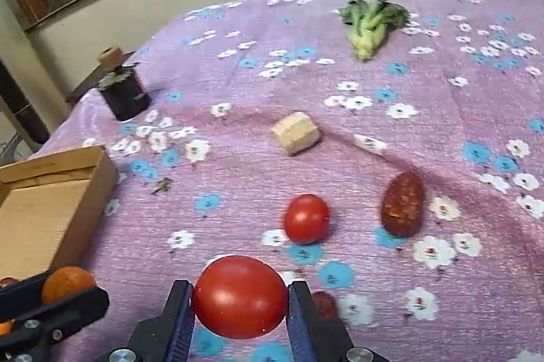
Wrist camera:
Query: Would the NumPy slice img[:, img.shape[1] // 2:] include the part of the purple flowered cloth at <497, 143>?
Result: Yes.
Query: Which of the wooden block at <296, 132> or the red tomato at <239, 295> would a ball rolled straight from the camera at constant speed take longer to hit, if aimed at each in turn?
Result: The wooden block.
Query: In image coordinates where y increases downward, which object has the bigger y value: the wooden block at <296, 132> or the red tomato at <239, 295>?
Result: The red tomato.
